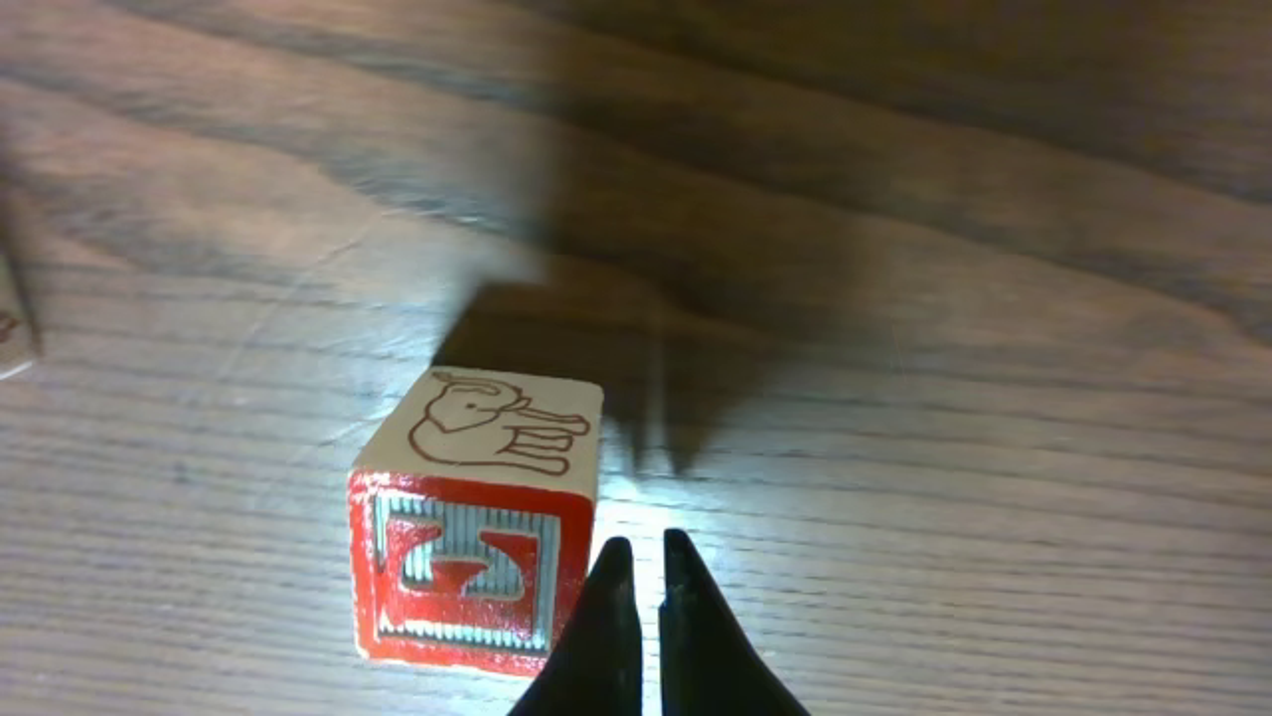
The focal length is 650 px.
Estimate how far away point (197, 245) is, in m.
0.096
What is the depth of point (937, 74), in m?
0.085
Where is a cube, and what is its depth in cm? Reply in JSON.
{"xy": [474, 468], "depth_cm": 7.8}
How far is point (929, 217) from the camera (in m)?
0.091
